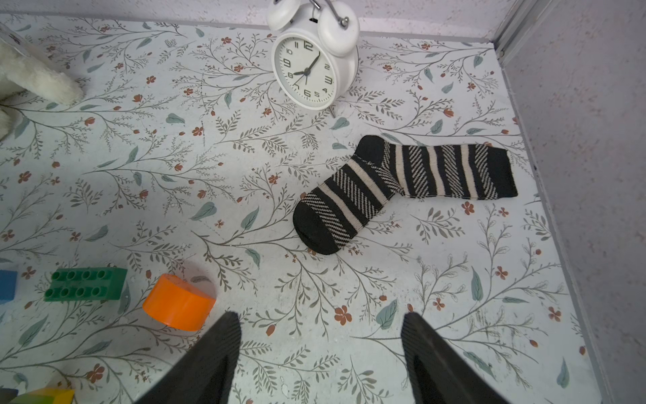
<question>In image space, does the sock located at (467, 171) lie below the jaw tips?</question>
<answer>Nope.</answer>
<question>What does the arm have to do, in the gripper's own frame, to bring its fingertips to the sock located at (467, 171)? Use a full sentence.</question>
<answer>The fingertips will meet the sock located at (467, 171) after a gripper-frame move of 20 centimeters to the right, 2 centimeters down and 24 centimeters forward.</answer>
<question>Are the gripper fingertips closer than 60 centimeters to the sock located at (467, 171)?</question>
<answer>Yep</answer>
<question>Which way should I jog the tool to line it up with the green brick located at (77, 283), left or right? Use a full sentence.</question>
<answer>In this image, the green brick located at (77, 283) sits on the gripper's left.</answer>
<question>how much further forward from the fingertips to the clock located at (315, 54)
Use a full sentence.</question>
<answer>The forward distance from the fingertips along the gripper's axis to the clock located at (315, 54) is 26 centimeters.</answer>
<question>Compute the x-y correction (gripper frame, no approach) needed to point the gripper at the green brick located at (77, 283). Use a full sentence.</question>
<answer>In the gripper frame, pointing the fingers straight at the green brick located at (77, 283) calls for a shift of 27 centimeters to the left and 10 centimeters down.</answer>
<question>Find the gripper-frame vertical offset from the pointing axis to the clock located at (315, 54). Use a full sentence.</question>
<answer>The TCP, moving up or down in gripper coordinates to center on the clock located at (315, 54), needs to go 11 centimeters up.</answer>
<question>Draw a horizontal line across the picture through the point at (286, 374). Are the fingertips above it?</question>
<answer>Yep.</answer>
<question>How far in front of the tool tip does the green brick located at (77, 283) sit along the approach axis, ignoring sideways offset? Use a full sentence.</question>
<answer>The approach depth from the fingertips to the green brick located at (77, 283) is about 12 centimeters.</answer>
